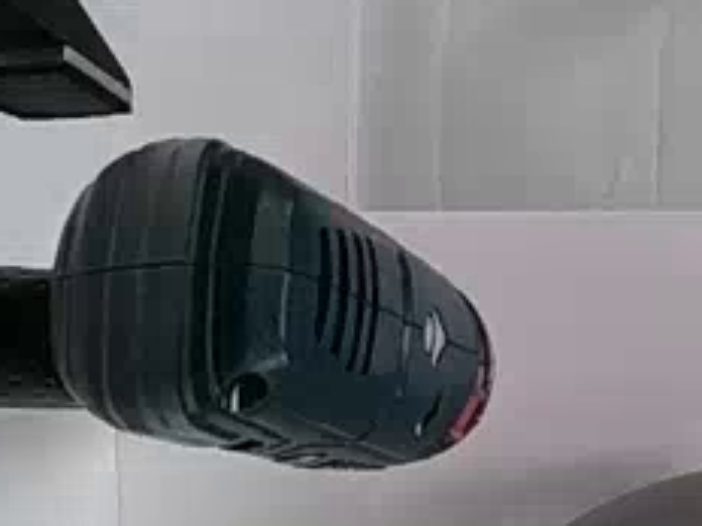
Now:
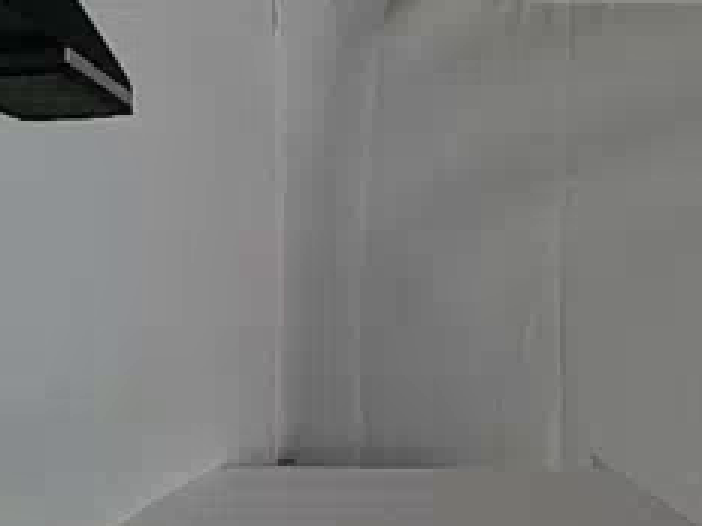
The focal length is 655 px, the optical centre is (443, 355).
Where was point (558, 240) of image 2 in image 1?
[657, 71]
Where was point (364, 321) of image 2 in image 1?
[443, 161]
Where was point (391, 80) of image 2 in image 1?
out of view
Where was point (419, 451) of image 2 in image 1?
hidden
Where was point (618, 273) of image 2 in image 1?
out of view
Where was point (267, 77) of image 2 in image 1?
out of view
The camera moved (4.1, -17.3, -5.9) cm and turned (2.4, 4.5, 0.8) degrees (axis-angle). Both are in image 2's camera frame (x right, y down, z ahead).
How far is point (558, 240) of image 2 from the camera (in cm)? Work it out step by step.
Same point in image 1: (657, 71)
Lens distortion: small
Without the rotation = (657, 71) rotated by (-2.4, -4.5, -0.8) degrees = (595, 106)
Disparity in y = 106 - 240 = -134 px
Pixels from centre = 106 - 355 = -249 px
Depth = (focal length * move down - pixels from centre * move ahead) / disparity = (655 * (-17.3) - (-249) * (-5.9)) / (-134) = (-11331.5 - 1469.1) / (-134) = -12800.6 / (-134) = 95.5 cm
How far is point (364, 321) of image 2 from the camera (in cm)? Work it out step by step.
Same point in image 1: (443, 161)
Lens distortion: small
Without the rotation = (443, 161) rotated by (-2.4, -4.5, -0.8) degrees = (389, 190)
Disparity in y = 190 - 321 = -131 px
Pixels from centre = 190 - 355 = -165 px
Depth = (focal length * move down - pixels from centre * move ahead) / disparity = (655 * (-17.3) - (-165) * (-5.9)) / (-131) = (-11331.5 - 973.5) / (-131) = -12305 / (-131) = 93.9 cm
